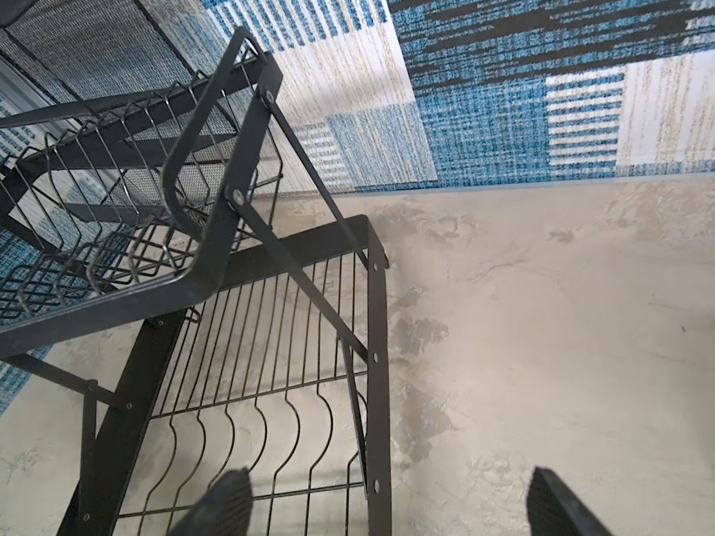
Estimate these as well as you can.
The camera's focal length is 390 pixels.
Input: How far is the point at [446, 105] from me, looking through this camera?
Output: Approx. 446 mm.
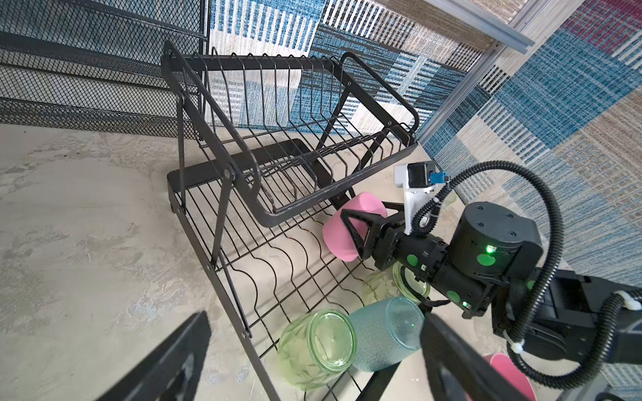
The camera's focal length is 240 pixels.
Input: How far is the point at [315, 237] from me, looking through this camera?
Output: Approx. 465 mm.
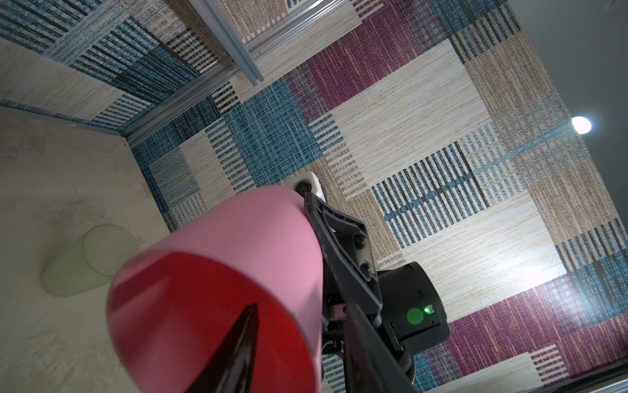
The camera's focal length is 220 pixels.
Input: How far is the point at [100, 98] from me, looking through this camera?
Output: Approx. 468 mm.
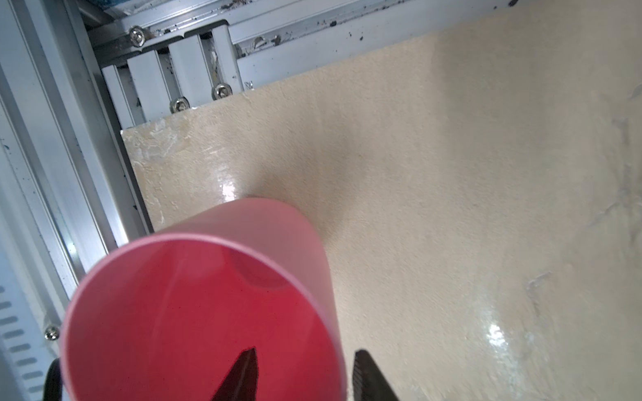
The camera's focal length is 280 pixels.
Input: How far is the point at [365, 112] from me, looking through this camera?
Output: Approx. 158 mm.
